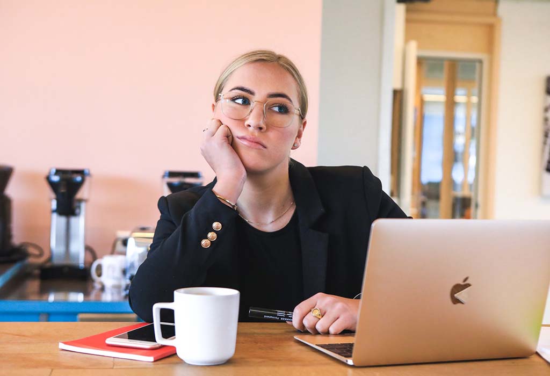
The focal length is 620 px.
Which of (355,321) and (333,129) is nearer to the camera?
(355,321)

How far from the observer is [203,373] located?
2.57ft

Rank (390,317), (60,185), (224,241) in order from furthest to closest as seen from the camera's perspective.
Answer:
(60,185) > (224,241) > (390,317)

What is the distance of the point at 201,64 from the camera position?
8.13 feet

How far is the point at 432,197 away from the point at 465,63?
1014 mm

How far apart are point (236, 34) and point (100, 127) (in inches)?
25.6

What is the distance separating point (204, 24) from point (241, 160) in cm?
129

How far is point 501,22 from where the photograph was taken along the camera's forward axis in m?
4.36

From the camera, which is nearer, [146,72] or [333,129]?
[146,72]

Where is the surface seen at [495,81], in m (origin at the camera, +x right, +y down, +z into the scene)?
(1.56, -0.75, 4.39)

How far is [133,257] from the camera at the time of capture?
202cm

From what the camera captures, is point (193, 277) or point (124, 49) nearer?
point (193, 277)

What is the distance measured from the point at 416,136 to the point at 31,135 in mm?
3049

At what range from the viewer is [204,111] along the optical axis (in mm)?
2477

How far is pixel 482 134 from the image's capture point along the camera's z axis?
452cm

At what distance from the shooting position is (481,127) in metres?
4.52

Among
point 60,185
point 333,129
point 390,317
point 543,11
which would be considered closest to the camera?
point 390,317

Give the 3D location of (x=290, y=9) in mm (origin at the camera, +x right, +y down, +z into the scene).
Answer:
(61, -715, 2494)

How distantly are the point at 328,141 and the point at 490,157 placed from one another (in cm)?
183

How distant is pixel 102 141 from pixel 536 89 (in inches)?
128

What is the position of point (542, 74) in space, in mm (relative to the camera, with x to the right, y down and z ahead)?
(1905, -806, 4430)

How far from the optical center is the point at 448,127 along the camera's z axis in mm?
4672

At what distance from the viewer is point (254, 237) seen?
142cm
